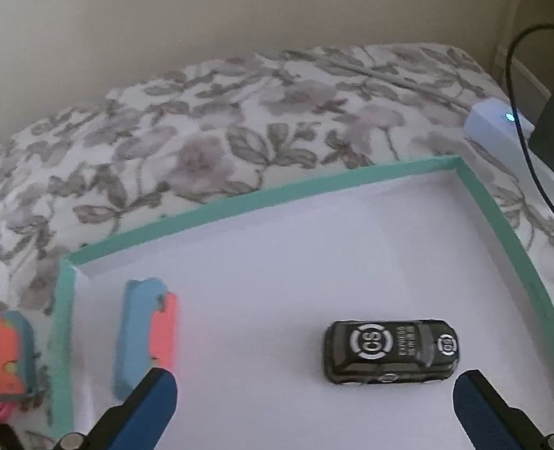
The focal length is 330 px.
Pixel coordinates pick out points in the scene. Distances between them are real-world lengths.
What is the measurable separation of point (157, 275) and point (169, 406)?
13.0cm

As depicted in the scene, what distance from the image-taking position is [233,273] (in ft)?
0.68

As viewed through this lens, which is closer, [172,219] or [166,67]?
[172,219]

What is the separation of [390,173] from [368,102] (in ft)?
0.40

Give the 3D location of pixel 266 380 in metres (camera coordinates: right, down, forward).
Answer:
(-0.007, 0.083, 0.165)

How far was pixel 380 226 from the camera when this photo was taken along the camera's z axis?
212 mm

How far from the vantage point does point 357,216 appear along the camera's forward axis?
21.8cm

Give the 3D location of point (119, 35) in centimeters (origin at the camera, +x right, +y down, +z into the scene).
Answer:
(-22.6, -27.3, 37.9)

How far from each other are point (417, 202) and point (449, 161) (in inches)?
1.50

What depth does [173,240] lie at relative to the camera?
218 millimetres

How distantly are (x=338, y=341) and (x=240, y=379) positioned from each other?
2.38 inches

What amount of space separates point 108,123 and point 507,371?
1.440 feet

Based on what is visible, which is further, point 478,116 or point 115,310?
point 478,116

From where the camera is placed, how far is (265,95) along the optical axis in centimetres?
32.5

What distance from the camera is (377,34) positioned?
0.41 metres

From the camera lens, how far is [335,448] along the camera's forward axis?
13.9 centimetres

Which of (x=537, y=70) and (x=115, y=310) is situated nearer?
(x=115, y=310)

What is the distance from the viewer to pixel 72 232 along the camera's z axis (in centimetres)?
25.3

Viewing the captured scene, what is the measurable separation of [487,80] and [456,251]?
280 mm

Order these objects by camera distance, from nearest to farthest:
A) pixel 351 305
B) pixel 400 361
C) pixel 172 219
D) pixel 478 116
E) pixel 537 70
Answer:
pixel 400 361 < pixel 351 305 < pixel 172 219 < pixel 478 116 < pixel 537 70

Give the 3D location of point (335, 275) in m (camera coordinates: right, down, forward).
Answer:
(0.035, 0.030, 0.196)

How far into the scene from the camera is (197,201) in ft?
0.82

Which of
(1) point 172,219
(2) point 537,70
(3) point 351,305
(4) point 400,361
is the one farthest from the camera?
(2) point 537,70
